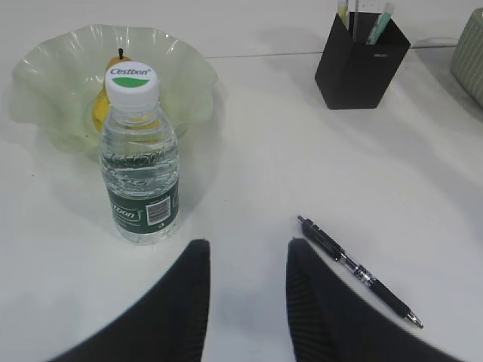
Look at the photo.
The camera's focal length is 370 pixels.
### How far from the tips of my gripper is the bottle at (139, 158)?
Distance is 16.3 centimeters.

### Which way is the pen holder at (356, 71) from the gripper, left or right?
I'm going with right.

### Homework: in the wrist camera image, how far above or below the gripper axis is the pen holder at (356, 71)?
Go 1.9 centimeters up.

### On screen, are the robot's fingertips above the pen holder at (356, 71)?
No.

